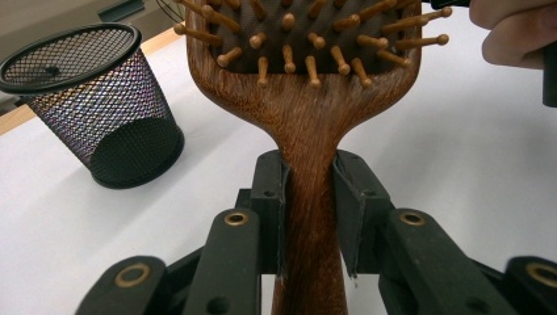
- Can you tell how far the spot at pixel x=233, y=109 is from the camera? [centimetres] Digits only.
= 9.0
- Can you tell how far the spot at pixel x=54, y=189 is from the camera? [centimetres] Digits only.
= 24.0
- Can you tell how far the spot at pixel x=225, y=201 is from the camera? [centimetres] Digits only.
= 21.1
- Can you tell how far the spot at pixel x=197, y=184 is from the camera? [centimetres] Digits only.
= 22.5
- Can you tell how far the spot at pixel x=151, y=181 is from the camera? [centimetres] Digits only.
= 23.2
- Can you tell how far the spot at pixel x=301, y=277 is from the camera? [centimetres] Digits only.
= 8.5
